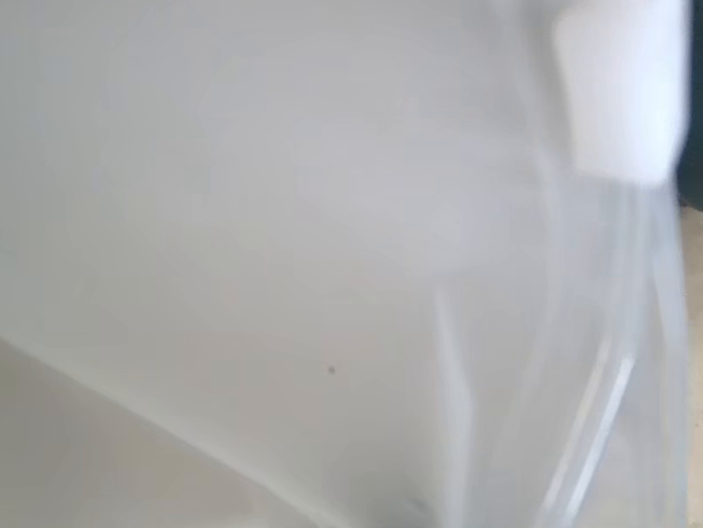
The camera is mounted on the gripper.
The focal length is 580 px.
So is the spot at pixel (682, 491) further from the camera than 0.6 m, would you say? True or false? false
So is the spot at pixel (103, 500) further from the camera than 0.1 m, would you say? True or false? true
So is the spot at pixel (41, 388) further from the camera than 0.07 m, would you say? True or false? true
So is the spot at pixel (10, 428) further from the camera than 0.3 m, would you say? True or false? false
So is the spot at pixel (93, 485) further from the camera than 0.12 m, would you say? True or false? true
